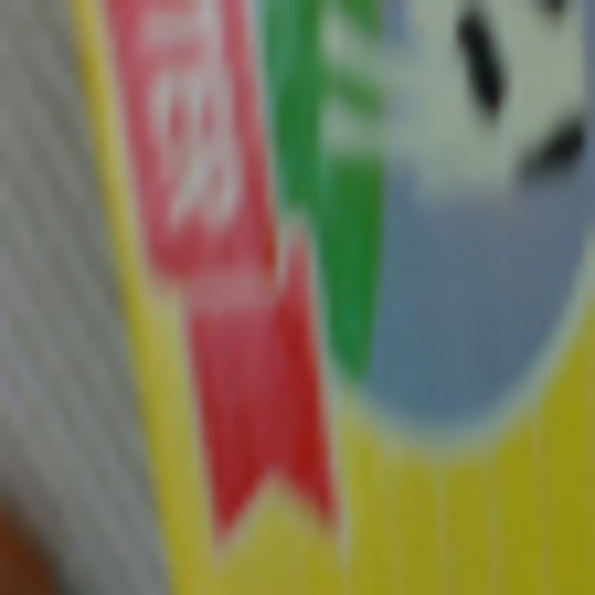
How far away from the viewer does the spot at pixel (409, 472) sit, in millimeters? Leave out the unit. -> 72
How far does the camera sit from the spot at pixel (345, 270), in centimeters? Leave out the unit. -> 6.8
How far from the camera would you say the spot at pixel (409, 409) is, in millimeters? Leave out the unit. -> 70
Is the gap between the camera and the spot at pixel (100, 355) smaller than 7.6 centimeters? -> No
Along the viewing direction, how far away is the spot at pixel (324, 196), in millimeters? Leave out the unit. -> 67
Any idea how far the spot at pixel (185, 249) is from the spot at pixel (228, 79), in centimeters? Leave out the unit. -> 0.7
